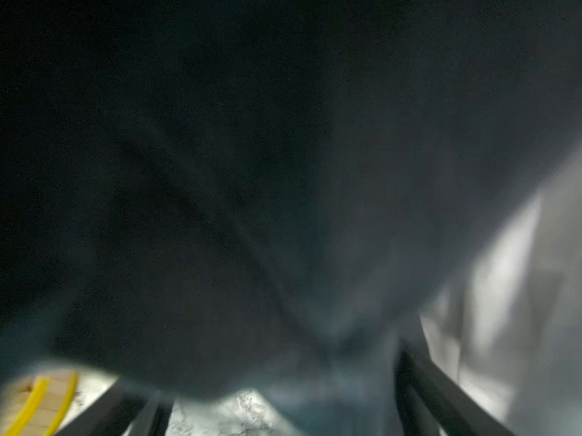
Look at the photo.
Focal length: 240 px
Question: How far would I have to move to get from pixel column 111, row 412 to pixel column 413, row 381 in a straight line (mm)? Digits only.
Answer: 87

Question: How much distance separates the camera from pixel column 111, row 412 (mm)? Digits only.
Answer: 60

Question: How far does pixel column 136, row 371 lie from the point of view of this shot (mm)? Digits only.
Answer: 78

